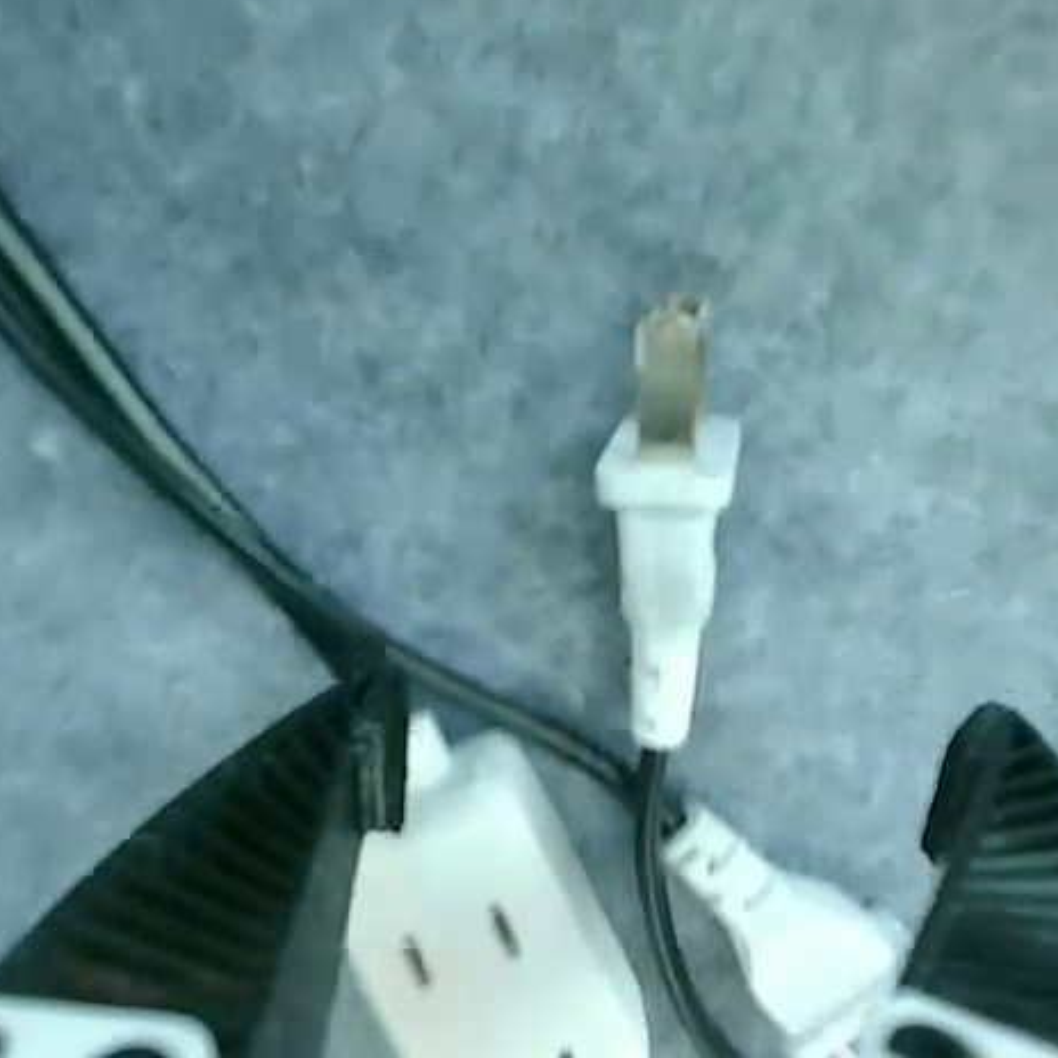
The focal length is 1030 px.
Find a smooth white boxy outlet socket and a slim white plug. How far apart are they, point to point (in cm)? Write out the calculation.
Smooth white boxy outlet socket: pixel (486, 954), depth: about 13.6 cm
Slim white plug: pixel (819, 956), depth: about 15.2 cm
Offset in the image plane: about 4.9 cm
Depth offset = 15.2 - 13.6 = 1.6 cm
Straight-line distance = sqrt(offset in the image plane^2 + depth offset^2) = sqrt(4.9^2 + 1.6^2) = 5.2 cm
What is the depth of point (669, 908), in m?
0.15
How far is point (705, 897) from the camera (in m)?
0.15
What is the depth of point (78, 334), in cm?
13.0
